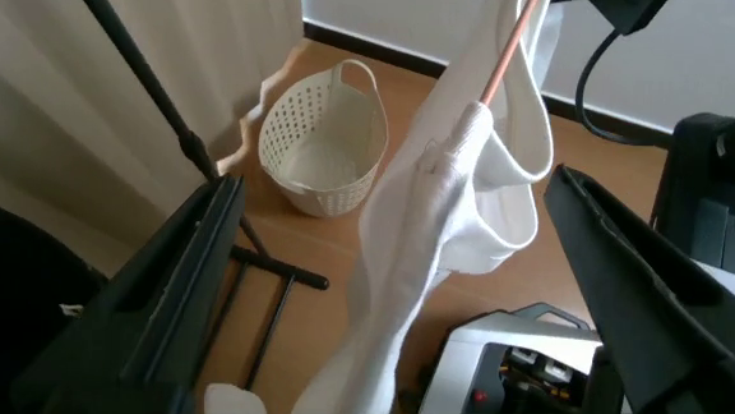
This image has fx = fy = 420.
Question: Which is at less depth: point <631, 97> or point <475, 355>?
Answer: point <475, 355>

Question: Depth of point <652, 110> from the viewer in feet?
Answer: 4.9ft

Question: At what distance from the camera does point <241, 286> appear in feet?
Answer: 4.4ft

